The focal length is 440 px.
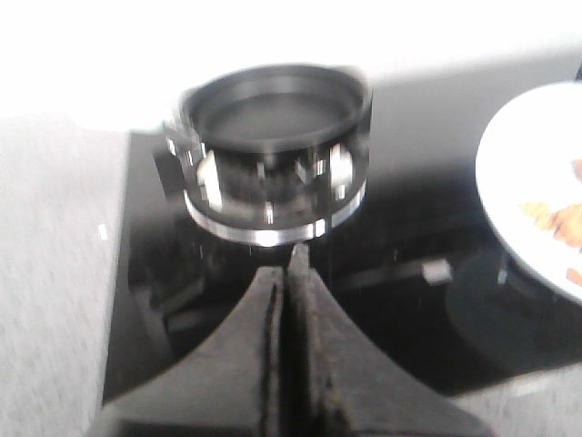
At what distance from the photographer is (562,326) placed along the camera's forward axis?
0.969ft

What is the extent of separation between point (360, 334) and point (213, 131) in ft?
1.079

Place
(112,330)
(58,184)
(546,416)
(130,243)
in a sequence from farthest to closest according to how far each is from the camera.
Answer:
(58,184) → (130,243) → (112,330) → (546,416)

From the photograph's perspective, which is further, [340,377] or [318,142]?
[318,142]

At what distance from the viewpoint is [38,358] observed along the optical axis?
30.5cm

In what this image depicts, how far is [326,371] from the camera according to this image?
0.071 m

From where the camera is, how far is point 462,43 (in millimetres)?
702

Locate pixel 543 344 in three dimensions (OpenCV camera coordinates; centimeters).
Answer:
(16.0, 9.3, 28.6)

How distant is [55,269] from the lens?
1.220ft

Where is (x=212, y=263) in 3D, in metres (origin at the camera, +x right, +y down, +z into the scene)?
(-0.064, 0.052, 0.359)

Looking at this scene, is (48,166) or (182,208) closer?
(182,208)

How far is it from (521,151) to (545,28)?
1.693 feet

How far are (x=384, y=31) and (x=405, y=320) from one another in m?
0.495

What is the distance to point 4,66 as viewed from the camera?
1.892ft

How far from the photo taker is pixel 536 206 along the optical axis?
1.027ft

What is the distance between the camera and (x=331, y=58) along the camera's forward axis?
674 millimetres

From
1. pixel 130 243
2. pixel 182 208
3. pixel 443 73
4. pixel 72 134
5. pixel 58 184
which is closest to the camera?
pixel 130 243

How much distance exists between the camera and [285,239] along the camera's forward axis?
0.369 m

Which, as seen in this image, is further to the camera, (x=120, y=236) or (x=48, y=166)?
(x=48, y=166)

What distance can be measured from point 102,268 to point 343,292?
7.79 inches

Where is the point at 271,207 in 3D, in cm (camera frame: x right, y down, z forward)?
(-1.8, 0.8, 38.3)

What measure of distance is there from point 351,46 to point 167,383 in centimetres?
66.5

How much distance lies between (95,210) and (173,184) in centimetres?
9.3
